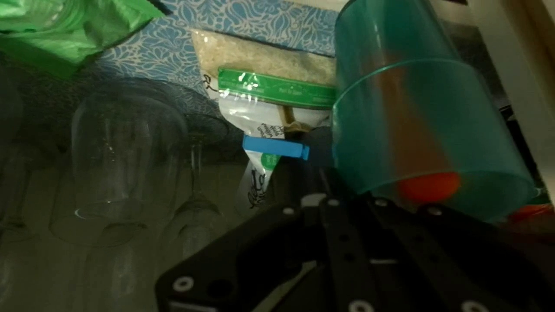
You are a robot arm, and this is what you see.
the green bag near (74, 30) distance from lens	18.4 cm
the green strip near (269, 88) distance to camera	24.4 cm
spatial distance the green bag near (74, 30) to the green strip near (269, 88)	12.7 cm
estimated depth of the spot at (377, 121)	14.2 cm
the spot at (112, 147) distance to camera	24.7 cm
the cup near (360, 138) camera depth	14.6 cm
camera depth of the spot at (361, 272)	8.2 cm
